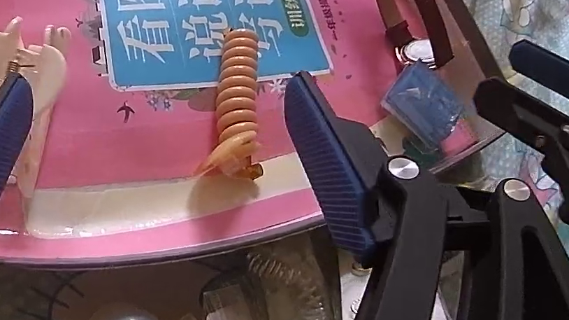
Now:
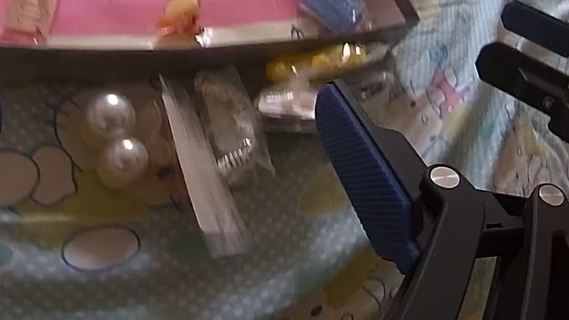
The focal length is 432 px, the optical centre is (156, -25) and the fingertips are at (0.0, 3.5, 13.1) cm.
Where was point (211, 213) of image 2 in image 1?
out of view
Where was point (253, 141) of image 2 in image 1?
out of view
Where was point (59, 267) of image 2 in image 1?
out of view
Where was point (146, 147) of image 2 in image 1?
out of view
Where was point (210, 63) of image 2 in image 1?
[271, 237]
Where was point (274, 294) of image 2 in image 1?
out of view
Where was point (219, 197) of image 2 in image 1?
out of view
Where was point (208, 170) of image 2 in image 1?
out of view
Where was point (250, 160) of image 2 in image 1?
out of view
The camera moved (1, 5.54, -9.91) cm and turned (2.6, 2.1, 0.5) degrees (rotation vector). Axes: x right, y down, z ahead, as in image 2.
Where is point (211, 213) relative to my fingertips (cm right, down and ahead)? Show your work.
In image 1: out of view, so can't triangulate
Depth ≈ 16.0 cm
Right of the camera ≈ 2.3 cm
Down from the camera ≈ 10.0 cm
From the fingertips = (right, down, depth) - fingertips = (2.3, 10.0, 16.0) - (0.0, 3.5, 13.1) = (2.3, 6.5, 2.9) cm
Would the fingertips close on that exact spot? no
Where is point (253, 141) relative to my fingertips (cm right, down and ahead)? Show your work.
In image 1: out of view, so can't triangulate
Depth ≈ 20.1 cm
Right of the camera ≈ 4.9 cm
Down from the camera ≈ 8.3 cm
From the fingertips = (right, down, depth) - fingertips = (4.9, 8.3, 20.1) - (0.0, 3.5, 13.1) = (4.9, 4.8, 7.0) cm
Would the fingertips close on that exact spot? no
